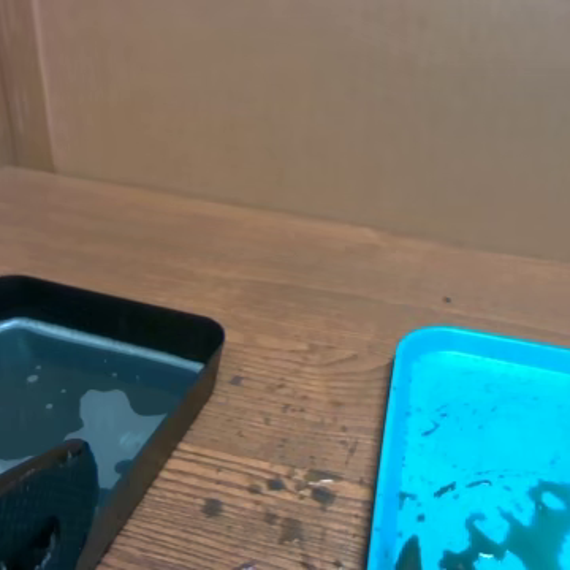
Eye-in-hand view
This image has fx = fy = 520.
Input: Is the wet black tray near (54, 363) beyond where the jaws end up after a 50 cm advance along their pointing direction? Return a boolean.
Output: False
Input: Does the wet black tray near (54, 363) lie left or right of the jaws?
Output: left
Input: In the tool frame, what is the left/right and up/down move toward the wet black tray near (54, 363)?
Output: Left: 19.7 cm and down: 12.6 cm
